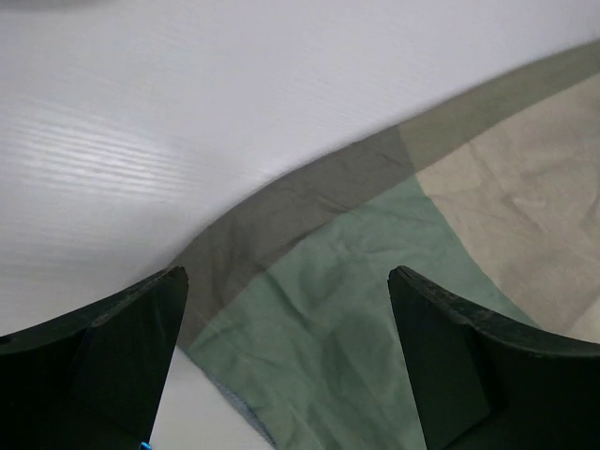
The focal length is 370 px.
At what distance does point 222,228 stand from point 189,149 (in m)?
0.05

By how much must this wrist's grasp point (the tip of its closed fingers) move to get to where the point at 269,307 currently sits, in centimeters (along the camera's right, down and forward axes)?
(-1.5, 3.3, 8.5)

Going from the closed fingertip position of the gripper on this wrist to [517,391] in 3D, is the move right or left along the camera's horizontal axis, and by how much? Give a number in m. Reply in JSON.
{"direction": "right", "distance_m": 0.043}

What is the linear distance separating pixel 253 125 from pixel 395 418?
238mm

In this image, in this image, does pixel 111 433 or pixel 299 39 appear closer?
pixel 111 433

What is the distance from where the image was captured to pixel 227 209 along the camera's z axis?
224 millimetres

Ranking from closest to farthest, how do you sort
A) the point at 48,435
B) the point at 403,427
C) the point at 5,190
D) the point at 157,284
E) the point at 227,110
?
the point at 48,435 → the point at 157,284 → the point at 5,190 → the point at 227,110 → the point at 403,427

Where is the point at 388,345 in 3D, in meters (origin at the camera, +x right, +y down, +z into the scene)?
(0.064, 0.085, 0.271)

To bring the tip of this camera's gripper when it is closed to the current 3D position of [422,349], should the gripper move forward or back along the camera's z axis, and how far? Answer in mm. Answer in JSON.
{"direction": "back", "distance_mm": 38}

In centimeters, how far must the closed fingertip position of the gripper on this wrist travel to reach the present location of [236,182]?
9.5

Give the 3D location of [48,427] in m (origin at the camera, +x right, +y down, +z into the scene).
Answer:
(-0.049, 0.038, 0.070)

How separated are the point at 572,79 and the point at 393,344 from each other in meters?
0.30

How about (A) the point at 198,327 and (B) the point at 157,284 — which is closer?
(B) the point at 157,284

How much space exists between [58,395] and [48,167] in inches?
6.17

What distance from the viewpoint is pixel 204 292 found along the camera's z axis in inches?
8.61

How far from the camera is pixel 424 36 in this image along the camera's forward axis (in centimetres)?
27.4

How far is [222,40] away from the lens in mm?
218

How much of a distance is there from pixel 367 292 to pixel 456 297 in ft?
0.52

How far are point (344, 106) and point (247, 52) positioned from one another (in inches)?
2.86

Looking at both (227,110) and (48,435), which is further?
(227,110)

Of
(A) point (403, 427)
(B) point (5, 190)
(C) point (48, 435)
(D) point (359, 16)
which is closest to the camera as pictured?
(C) point (48, 435)

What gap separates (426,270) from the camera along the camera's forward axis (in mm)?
282

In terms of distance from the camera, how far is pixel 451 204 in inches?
11.36

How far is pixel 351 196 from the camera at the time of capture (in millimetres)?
253

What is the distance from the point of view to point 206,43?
0.21m

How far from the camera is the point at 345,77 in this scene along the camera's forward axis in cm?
25.0

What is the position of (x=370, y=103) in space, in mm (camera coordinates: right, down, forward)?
(48, -90, 259)
